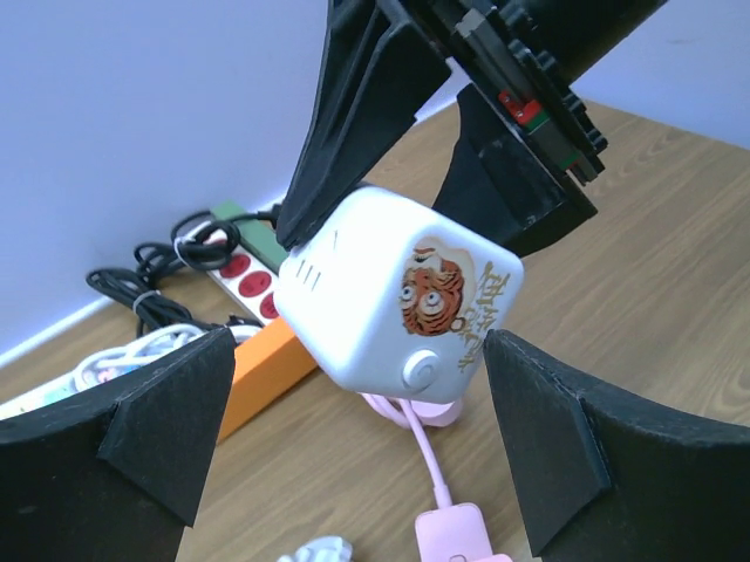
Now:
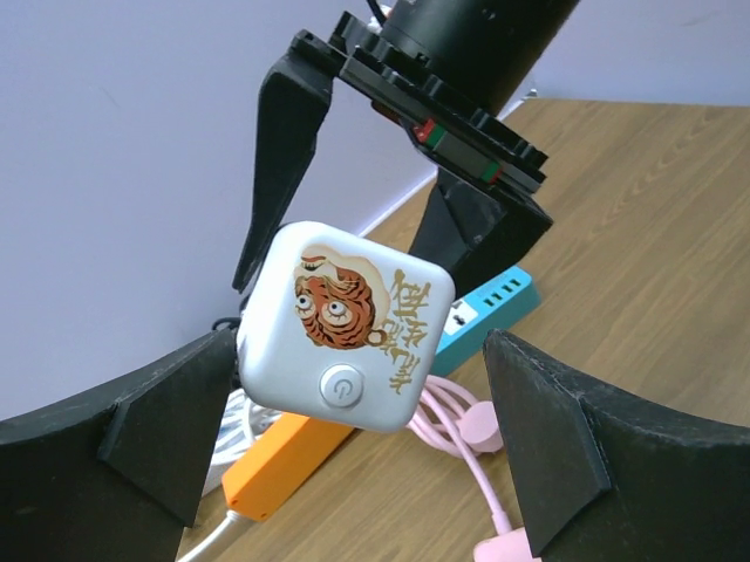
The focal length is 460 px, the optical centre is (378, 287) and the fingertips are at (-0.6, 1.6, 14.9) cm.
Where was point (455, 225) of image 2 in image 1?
[499, 195]
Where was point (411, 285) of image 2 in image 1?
[496, 275]
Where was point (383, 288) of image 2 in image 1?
[474, 279]
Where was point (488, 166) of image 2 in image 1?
[569, 156]
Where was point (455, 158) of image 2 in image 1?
[546, 145]
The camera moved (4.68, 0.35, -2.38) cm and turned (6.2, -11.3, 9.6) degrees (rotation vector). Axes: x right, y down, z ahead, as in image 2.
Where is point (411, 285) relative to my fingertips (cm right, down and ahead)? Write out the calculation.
In image 1: (496, 275)
Lens distortion: small
With the camera's turn undone = (496, 275) rotated by (-6.2, 11.3, -9.6) degrees = (599, 297)
Parallax in x = 599 - 411 = 188 px
Pixels from centre = 599 - 378 = 221 px
Depth = (focal length * move right - pixels from centre * move ahead) / parallax = (460 * 4.68 - 221 * (-2.38)) / 188 = (2152.8 - (-525.98)) / 188 = 2678.78 / 188 = 14.2 cm
Right of the camera = (x - centre x) * depth / focal length = (411 - 378) * 14.2 / 460 = 1.0 cm
Down from the camera = (y - centre y) * depth / focal length = (285 - 287) * 14.2 / 460 = -0.1 cm
Offset = (right, down, depth) - fingertips = (1.0, -0.1, 14.2) - (-0.6, 1.6, 14.9) = (1.6, -1.7, -0.7) cm
Between the fingers? maybe
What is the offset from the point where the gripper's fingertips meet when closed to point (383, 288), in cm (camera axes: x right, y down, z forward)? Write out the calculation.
In image 1: (474, 279)
Lens distortion: small
With the camera's turn undone = (474, 279) rotated by (-6.2, 11.3, -9.6) degrees = (575, 305)
Parallax in x = 575 - 383 = 192 px
Pixels from centre = 575 - 378 = 197 px
Depth = (focal length * move right - pixels from centre * move ahead) / parallax = (460 * 4.68 - 197 * (-2.38)) / 192 = (2152.8 - (-468.86)) / 192 = 2621.66 / 192 = 13.7 cm
Right of the camera = (x - centre x) * depth / focal length = (383 - 378) * 13.7 / 460 = 0.1 cm
Down from the camera = (y - centre y) * depth / focal length = (288 - 287) * 13.7 / 460 = 0.0 cm
Offset = (right, down, depth) - fingertips = (0.1, 0.0, 13.7) - (-0.6, 1.6, 14.9) = (0.7, -1.6, -1.2) cm
Between the fingers? no
